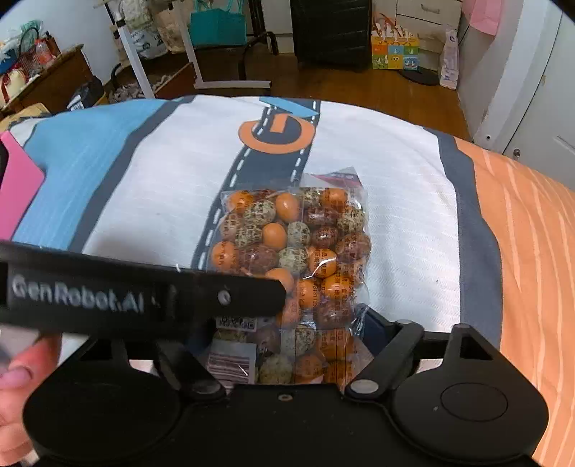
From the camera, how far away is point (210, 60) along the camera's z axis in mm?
1191

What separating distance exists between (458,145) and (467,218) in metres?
0.100

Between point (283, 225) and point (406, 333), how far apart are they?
3.24 inches

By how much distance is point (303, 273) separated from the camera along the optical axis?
0.129 metres

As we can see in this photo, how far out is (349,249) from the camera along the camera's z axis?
0.136 m

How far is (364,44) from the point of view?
92.0 centimetres

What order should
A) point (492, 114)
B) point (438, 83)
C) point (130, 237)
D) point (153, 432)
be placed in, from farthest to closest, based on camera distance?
point (438, 83), point (492, 114), point (130, 237), point (153, 432)

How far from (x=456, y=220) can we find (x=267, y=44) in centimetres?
156.9

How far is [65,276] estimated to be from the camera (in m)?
0.043

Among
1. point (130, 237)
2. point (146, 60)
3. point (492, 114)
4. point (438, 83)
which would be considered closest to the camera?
point (130, 237)

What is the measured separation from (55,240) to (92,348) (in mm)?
241

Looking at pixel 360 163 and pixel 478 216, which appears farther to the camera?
pixel 360 163

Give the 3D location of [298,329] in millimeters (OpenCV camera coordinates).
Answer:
(7, 36, 119)

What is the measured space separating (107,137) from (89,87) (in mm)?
910

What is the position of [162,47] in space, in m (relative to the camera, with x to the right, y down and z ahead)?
(-0.687, -1.136, 1.066)

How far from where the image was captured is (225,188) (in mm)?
208

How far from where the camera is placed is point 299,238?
13.7 centimetres

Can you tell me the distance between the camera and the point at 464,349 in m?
0.074

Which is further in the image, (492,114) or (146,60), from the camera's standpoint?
(146,60)

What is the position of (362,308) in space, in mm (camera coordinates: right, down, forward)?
(38, 28, 125)

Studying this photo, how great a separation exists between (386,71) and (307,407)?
149.4 centimetres

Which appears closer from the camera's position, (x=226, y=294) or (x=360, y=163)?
(x=226, y=294)

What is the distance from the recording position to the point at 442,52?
35.23 inches
